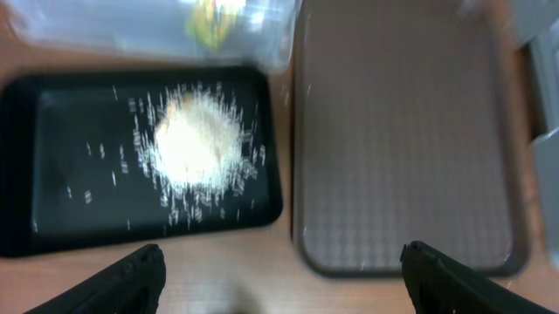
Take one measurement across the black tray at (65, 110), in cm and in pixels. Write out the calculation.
Physical size ≈ 18.6 cm
Edges: (122, 72), (142, 239)
Size in pixels = √((142 - 122)² + (239 - 72)²) = 168 px
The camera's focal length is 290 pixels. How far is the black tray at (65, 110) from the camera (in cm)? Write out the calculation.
Distance from the camera = focal length × physical size / size in pixels = 290 × 18.6 / 168 = 32.1 cm
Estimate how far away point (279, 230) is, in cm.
32.4
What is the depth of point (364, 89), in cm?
37.4
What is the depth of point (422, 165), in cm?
36.3
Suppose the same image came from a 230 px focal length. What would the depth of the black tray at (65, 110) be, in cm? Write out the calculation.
Distance from the camera = focal length × physical size / size in pixels = 230 × 18.6 / 168 = 25.5 cm
